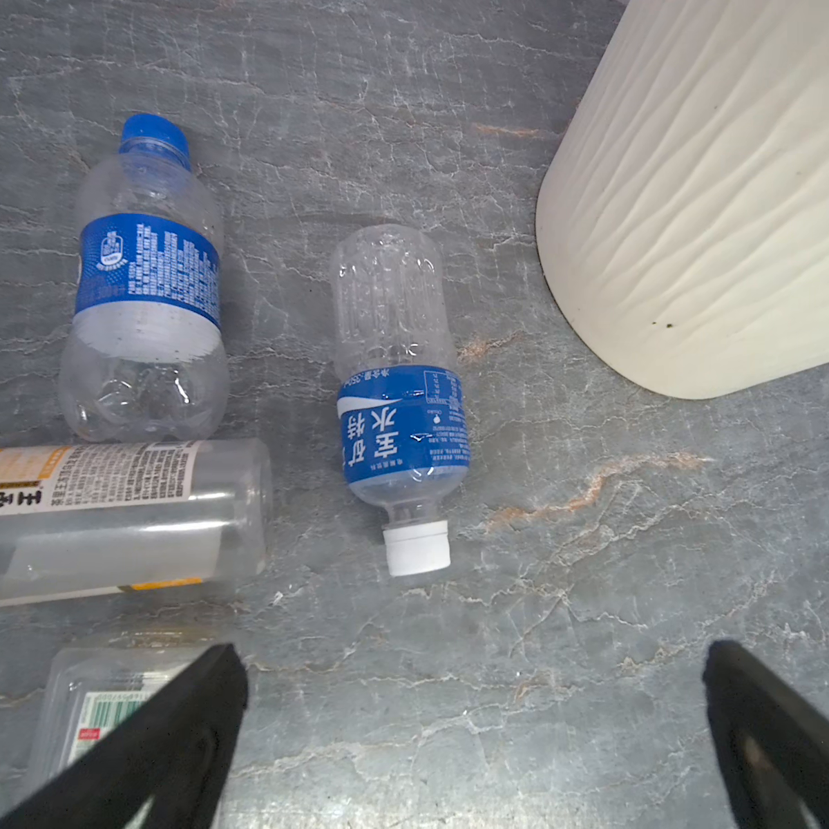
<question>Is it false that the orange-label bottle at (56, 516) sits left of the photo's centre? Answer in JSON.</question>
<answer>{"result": "no"}</answer>
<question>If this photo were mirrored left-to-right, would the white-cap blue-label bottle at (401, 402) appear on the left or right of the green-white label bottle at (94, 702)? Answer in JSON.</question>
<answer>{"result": "left"}</answer>
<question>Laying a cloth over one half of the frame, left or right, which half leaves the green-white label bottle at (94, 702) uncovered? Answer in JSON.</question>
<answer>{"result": "right"}</answer>
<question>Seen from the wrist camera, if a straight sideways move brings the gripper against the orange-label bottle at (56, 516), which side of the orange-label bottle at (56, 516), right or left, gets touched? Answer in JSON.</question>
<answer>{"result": "right"}</answer>
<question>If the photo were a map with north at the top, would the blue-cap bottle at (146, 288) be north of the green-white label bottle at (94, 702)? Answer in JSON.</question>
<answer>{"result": "yes"}</answer>
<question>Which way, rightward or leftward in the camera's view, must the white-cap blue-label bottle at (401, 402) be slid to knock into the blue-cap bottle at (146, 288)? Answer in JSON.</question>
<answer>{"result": "leftward"}</answer>
